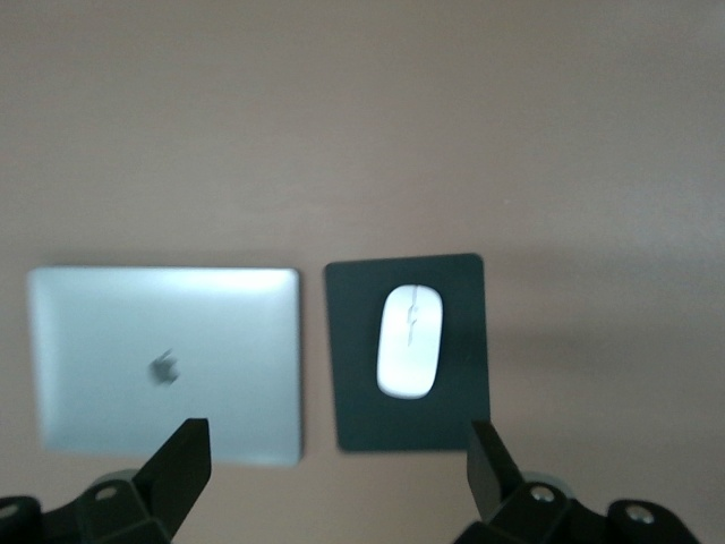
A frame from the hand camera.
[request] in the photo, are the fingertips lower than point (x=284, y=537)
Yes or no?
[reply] No.
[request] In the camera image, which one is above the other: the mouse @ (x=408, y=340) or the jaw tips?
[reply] The mouse @ (x=408, y=340) appears above the jaw tips in the camera image.
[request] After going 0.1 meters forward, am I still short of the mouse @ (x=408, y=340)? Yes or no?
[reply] Yes.
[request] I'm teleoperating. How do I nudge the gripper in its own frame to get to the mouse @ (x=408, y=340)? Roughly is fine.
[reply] Right 2 inches, then down 1 inch, then forward 11 inches.
